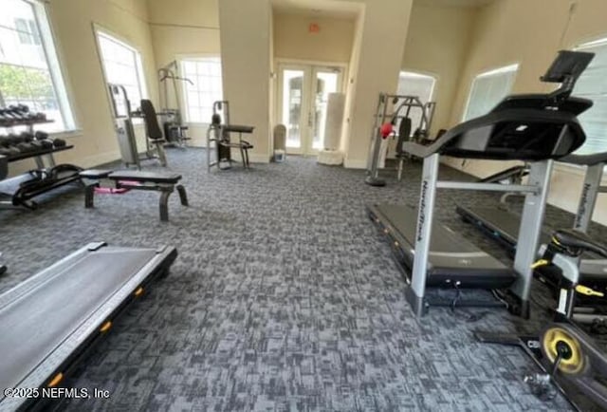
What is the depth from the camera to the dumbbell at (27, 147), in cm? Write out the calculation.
Opposite edges: (17, 147), (36, 146)
True size across the view ≈ 23.9 cm
Size in the image = √((36 - 17)² + (147 - 146)²) = 19 px
Focal length ≈ 260 px
Distance = focal length · true size / size in the image = 260 · 23.9 / 19 = 327.1 cm
